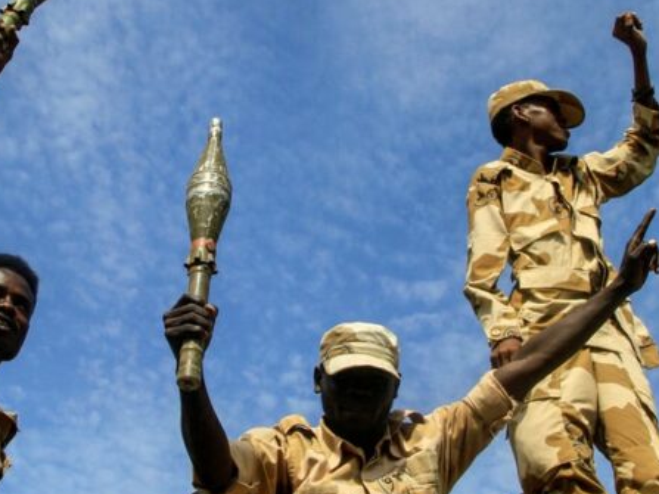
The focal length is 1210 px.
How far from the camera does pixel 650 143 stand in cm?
752

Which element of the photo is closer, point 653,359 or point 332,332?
point 332,332

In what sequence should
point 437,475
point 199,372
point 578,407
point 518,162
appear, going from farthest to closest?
point 518,162
point 578,407
point 437,475
point 199,372

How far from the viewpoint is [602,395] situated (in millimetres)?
6039

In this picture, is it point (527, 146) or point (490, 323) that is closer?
point (490, 323)

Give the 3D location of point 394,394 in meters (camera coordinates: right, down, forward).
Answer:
(0.27, 0.61, 5.02)

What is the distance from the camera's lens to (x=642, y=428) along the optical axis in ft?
19.4

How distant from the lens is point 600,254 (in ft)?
22.2

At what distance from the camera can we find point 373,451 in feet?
16.2

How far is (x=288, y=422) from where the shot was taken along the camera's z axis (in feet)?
16.8

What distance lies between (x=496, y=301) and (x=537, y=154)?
1340mm

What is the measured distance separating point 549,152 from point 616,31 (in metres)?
0.88

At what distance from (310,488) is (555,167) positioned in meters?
3.29

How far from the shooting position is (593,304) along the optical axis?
16.8ft

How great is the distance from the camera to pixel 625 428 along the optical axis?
19.4 feet

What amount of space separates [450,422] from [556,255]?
1.89 metres

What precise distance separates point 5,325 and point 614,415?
9.61 feet

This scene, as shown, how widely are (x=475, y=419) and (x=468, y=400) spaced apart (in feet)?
0.29

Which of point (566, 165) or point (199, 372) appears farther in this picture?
point (566, 165)

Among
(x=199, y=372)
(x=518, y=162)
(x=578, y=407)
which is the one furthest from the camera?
(x=518, y=162)

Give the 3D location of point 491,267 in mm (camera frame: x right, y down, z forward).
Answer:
(877, 112, 6609)

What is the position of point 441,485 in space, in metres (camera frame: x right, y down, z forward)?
(0.45, 0.97, 4.92)

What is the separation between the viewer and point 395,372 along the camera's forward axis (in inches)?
197
